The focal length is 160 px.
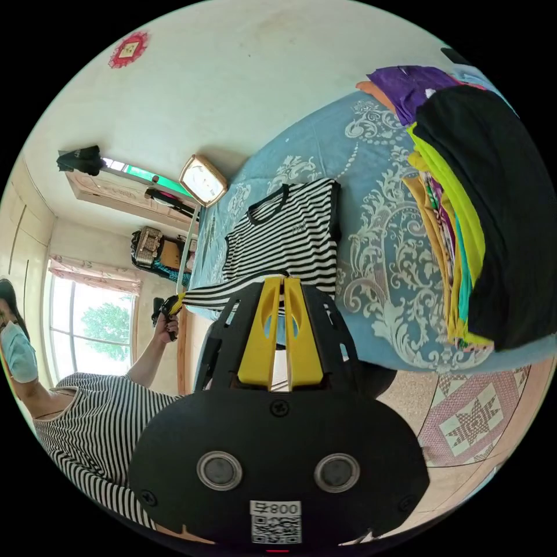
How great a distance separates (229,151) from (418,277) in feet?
4.656

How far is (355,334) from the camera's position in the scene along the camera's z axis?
34.4cm

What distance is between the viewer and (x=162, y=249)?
262.4cm

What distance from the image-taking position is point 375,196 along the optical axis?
37.4 centimetres

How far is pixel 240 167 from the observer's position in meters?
1.133

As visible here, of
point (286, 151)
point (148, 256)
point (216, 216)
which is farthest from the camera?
point (148, 256)

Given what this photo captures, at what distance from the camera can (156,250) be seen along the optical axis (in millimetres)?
2444

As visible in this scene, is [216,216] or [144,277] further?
[144,277]

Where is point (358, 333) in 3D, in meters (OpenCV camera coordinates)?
(0.184, 0.117, 0.349)

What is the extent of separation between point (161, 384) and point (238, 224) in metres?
4.537

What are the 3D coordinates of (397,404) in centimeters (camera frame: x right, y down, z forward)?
(69.3, 71.4, 65.2)

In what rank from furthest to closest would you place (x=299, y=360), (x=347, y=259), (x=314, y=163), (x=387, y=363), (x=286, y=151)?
(x=286, y=151) → (x=314, y=163) → (x=347, y=259) → (x=387, y=363) → (x=299, y=360)

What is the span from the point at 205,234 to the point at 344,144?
1295mm

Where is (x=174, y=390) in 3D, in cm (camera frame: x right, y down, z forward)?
(-278.5, 281.2, 318.2)

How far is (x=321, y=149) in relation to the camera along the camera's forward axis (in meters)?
0.547

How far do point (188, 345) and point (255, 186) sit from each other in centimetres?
393.3

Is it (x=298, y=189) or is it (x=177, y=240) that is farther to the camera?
(x=177, y=240)

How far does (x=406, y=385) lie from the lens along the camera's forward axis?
65.2cm

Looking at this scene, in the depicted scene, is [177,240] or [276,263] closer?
[276,263]

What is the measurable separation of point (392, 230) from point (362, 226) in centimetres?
8.5

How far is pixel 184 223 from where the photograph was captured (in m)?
2.501

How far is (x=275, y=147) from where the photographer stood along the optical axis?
812 millimetres

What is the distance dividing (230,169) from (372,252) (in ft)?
4.600
